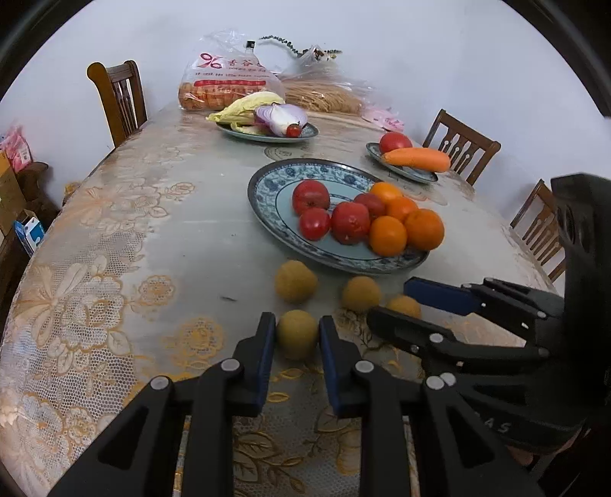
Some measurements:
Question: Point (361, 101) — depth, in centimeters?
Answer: 61.2 centimeters.

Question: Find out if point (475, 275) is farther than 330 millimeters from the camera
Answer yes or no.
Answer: No.

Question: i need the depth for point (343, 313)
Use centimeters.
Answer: 14.6 centimeters.

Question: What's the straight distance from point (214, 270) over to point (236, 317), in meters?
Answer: 0.038 meters.

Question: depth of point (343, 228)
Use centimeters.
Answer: 16.9 centimeters.

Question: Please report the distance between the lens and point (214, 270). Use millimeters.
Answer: 150 millimeters.

